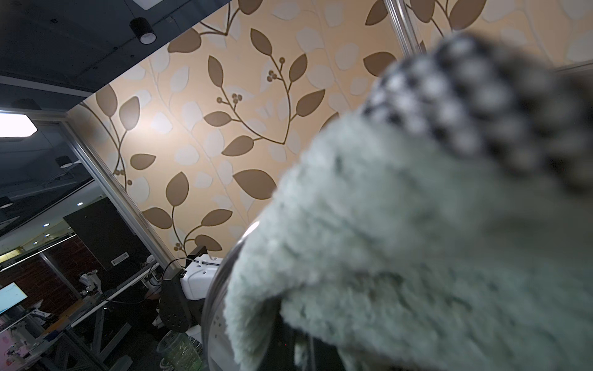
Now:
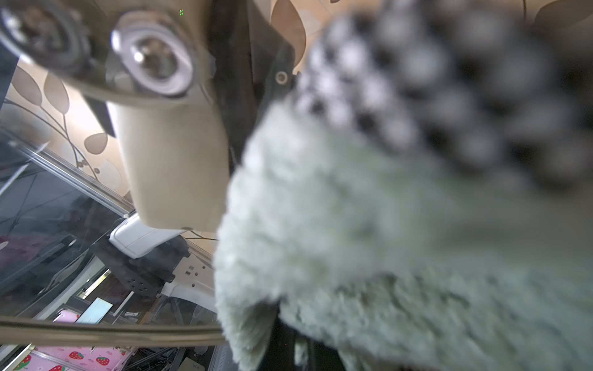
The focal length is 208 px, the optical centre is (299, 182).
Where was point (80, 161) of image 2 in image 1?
[118, 170]
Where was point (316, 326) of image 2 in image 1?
moved
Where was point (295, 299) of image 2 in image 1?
moved
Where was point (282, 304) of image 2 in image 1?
moved
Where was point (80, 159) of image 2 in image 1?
[119, 169]
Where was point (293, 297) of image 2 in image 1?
moved
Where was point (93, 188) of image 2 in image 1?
[121, 198]
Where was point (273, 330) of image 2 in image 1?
on the gripper
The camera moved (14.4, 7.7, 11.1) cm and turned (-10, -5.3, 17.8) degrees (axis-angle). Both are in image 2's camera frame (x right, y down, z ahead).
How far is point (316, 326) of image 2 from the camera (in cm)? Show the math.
Same point in image 1: it moved, so can't triangulate
Depth ≈ 6.8 cm
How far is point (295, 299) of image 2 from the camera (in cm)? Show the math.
Same point in image 1: it moved, so can't triangulate
Depth ≈ 7.7 cm
